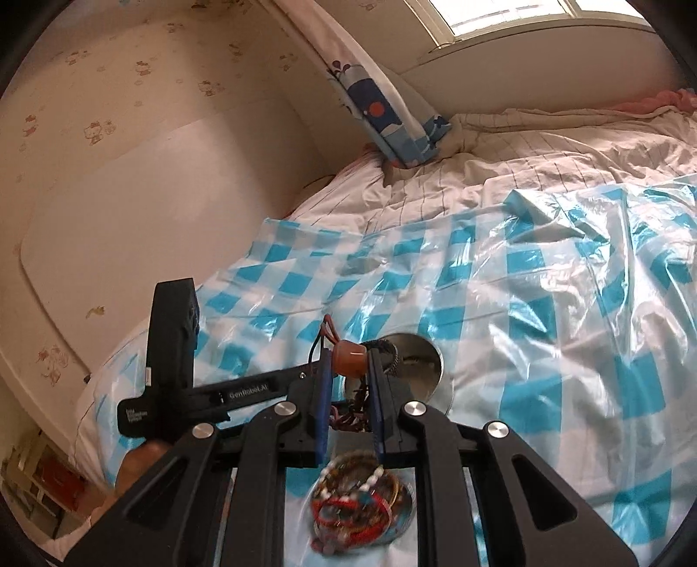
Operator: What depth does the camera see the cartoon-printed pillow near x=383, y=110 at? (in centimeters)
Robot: about 75.6 cm
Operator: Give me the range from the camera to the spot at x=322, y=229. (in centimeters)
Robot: about 67.5 cm
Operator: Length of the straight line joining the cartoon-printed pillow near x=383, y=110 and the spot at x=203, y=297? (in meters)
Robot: about 0.800 m
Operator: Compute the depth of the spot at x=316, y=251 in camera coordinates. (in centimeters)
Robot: about 63.7 cm
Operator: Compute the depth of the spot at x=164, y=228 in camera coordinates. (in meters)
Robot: about 0.691 m
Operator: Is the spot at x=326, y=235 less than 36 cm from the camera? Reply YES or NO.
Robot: NO
